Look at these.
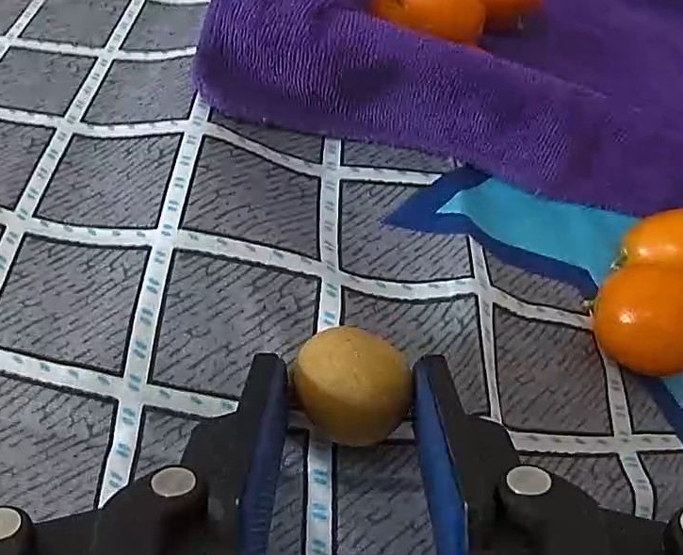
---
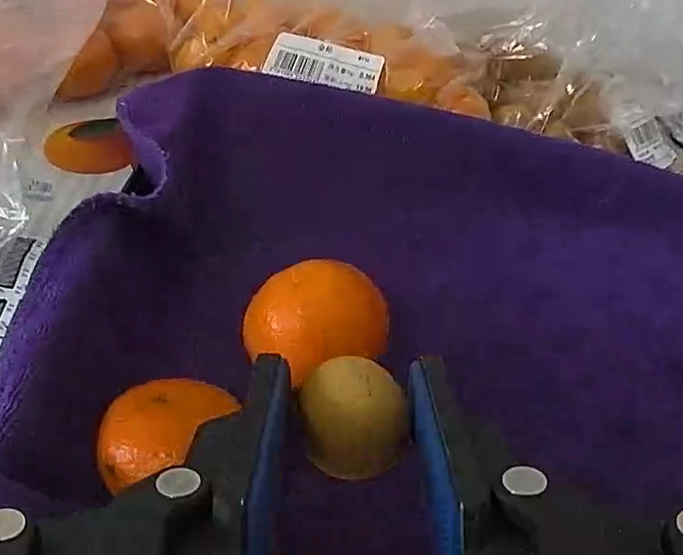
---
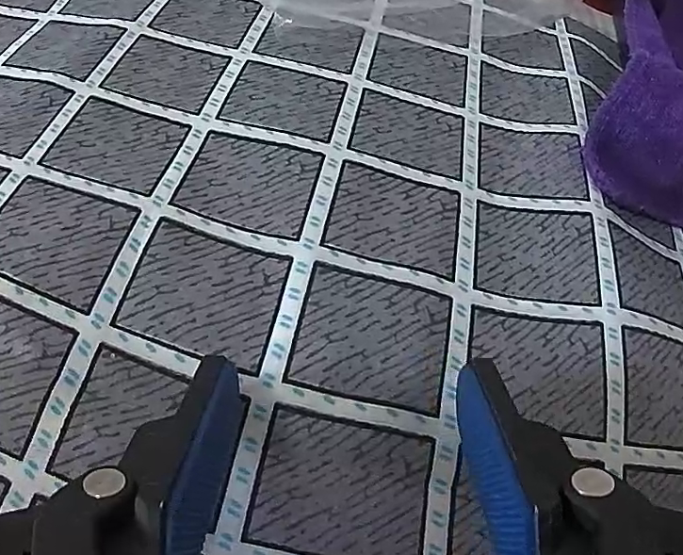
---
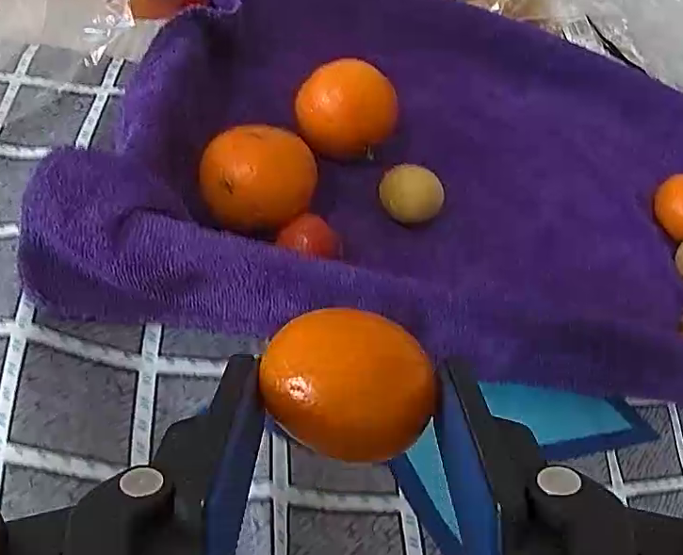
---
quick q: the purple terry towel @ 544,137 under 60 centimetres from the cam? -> yes
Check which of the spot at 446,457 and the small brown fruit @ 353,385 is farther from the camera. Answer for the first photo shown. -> The small brown fruit @ 353,385 is the more distant one.
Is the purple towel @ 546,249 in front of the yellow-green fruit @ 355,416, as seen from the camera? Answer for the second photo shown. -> no
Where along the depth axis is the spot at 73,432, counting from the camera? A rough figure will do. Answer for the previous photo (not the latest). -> Approximately 11 centimetres.
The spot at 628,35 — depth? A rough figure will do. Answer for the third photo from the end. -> Roughly 28 centimetres.
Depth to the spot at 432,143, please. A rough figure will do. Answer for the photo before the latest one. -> I'd estimate 18 centimetres.
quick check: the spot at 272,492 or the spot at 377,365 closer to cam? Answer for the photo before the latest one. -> That's the spot at 272,492.
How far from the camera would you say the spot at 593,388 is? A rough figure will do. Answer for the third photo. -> Somewhere near 14 centimetres.
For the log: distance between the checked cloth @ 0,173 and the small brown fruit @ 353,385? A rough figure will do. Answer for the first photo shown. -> That's roughly 11 centimetres.
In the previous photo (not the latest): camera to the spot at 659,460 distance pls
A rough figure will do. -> 13 centimetres from the camera.
